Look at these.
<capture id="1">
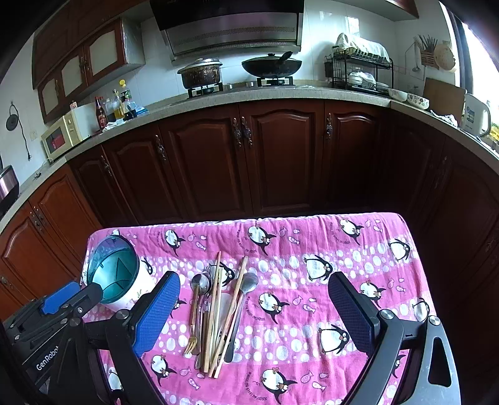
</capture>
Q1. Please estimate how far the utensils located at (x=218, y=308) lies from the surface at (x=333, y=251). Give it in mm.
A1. 246

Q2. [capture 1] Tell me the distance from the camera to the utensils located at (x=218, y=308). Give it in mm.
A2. 313

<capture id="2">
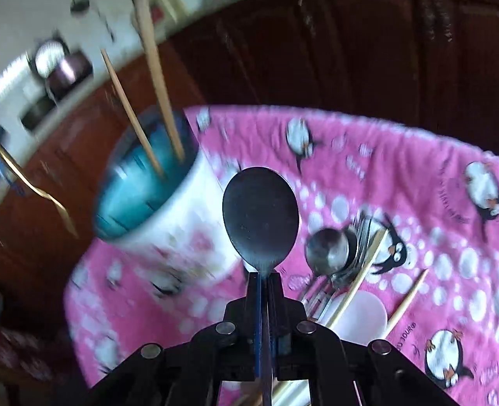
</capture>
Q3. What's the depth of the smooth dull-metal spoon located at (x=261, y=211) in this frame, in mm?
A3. 114

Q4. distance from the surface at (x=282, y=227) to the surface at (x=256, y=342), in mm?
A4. 59

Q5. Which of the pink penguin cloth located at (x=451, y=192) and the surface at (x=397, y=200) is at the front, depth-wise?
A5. pink penguin cloth located at (x=451, y=192)

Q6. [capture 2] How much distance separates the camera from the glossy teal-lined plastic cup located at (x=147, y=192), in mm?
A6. 239

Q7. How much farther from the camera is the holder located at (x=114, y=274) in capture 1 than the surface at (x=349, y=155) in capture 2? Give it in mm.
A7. 78

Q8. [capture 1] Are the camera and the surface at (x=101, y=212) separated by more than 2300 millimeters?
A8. No

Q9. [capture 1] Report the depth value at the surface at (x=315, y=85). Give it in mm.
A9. 1075

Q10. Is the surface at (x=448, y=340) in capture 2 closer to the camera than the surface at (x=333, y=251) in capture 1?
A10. Yes

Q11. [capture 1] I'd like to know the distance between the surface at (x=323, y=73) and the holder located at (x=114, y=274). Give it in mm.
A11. 1606

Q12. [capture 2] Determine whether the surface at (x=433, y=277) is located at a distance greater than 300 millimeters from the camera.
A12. No

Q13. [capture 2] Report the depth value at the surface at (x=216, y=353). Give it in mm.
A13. 64

